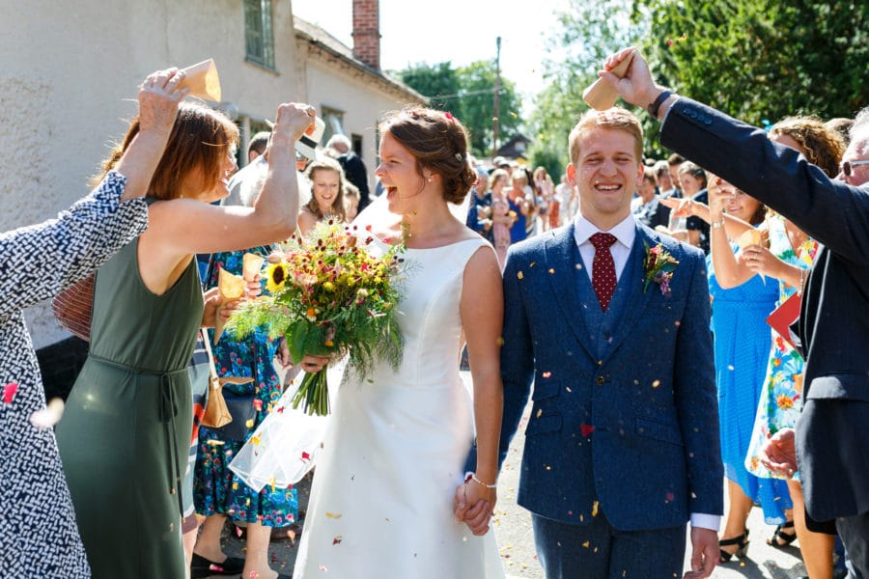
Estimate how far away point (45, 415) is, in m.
2.137
